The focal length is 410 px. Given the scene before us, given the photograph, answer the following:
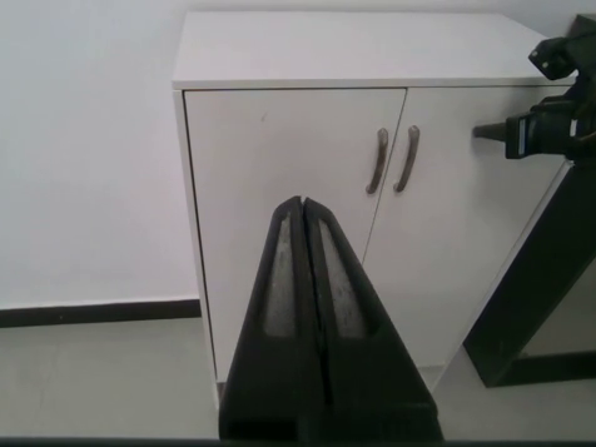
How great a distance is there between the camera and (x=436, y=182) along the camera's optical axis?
59.4 cm

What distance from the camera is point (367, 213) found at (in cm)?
60.7

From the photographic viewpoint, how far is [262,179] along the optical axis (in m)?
0.531

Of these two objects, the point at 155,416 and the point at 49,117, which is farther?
the point at 155,416

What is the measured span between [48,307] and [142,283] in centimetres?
26.4

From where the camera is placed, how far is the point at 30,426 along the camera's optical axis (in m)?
0.907

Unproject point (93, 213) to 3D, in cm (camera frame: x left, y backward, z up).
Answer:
(45.5, -88.1, 2.2)

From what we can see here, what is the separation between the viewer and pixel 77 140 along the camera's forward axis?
768mm

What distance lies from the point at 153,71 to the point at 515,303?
0.908 metres

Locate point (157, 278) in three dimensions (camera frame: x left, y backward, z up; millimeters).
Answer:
(368, -1043, -143)

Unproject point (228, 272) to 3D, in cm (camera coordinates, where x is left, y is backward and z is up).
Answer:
(10.9, -63.2, -7.6)

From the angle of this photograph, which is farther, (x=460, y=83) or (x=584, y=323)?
(x=584, y=323)

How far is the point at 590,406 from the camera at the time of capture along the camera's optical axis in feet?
3.628

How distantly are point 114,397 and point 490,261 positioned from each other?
2.953 feet

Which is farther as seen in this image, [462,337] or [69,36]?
[462,337]

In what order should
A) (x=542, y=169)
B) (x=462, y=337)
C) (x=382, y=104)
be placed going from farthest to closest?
(x=462, y=337)
(x=542, y=169)
(x=382, y=104)

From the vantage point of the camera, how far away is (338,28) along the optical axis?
0.620 meters

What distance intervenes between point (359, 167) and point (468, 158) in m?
0.153

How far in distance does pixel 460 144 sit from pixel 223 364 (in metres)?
0.580

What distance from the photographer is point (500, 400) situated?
1.089 metres

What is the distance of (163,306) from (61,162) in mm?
477

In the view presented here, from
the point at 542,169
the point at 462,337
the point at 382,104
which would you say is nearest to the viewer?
the point at 382,104

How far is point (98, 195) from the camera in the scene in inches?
33.60
